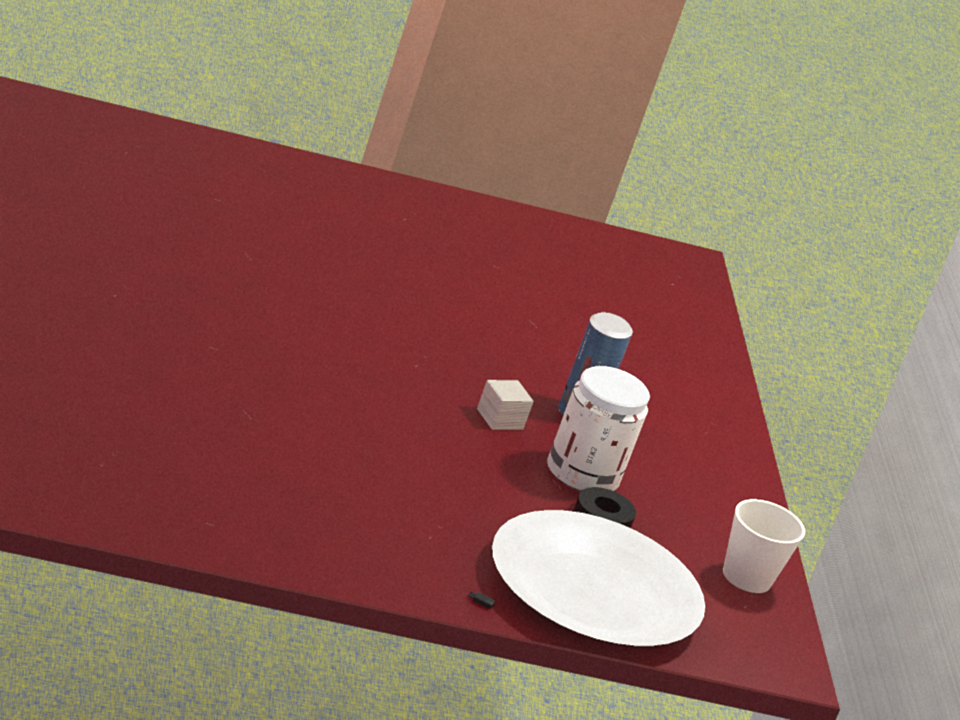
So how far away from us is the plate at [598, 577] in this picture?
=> ~3.56 m
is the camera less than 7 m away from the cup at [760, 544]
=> Yes
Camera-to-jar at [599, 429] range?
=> ~3.67 m
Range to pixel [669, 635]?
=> ~3.48 m
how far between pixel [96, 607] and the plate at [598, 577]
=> ~1.29 m
